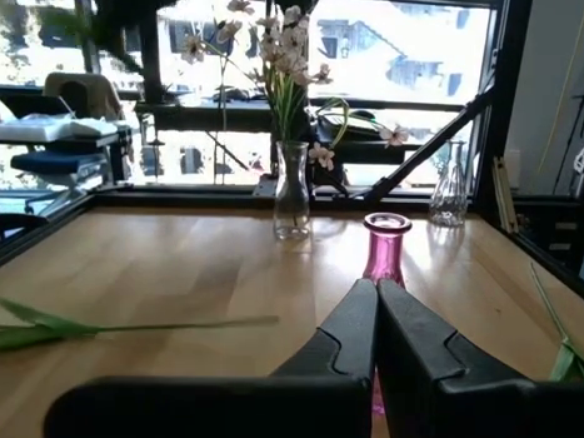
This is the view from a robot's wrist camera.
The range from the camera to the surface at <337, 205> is 781 millimetres.
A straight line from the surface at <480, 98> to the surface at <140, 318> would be 646 millimetres long.
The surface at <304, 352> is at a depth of 65 millimetres.
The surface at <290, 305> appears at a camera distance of 456 millimetres.
